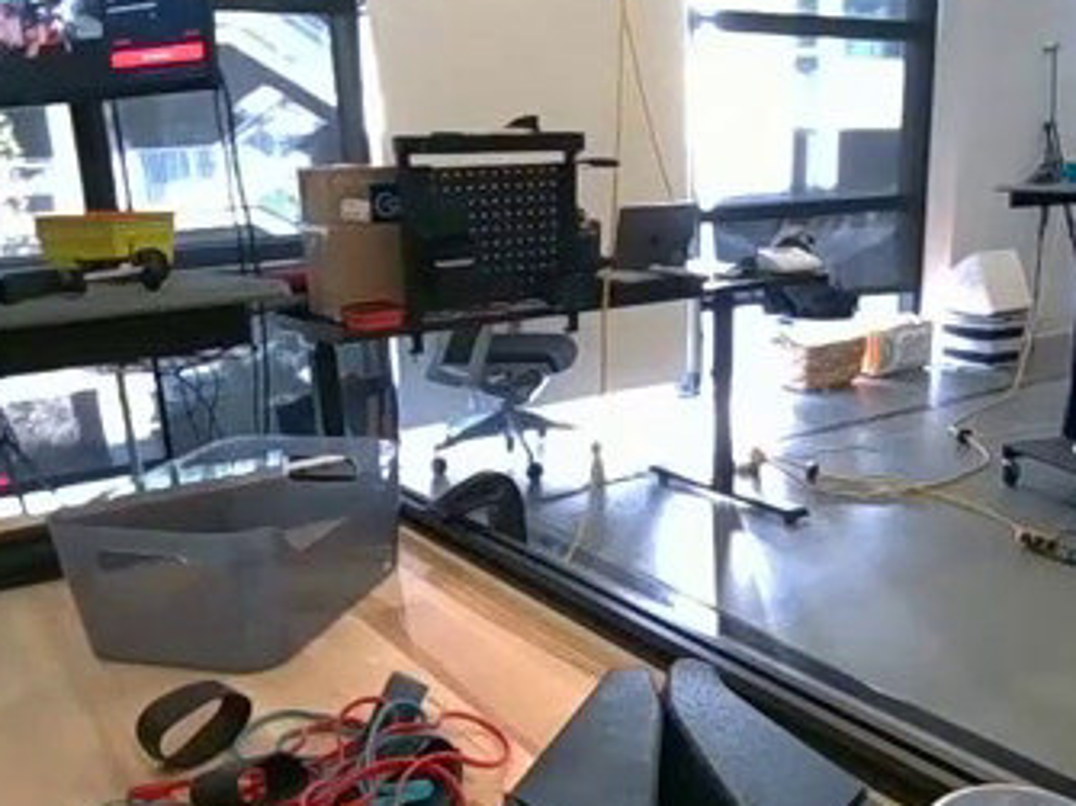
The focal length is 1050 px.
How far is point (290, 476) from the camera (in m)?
0.684
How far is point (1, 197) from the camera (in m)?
3.093
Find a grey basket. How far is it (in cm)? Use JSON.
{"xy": [220, 560], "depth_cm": 52.7}
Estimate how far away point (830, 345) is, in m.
4.866
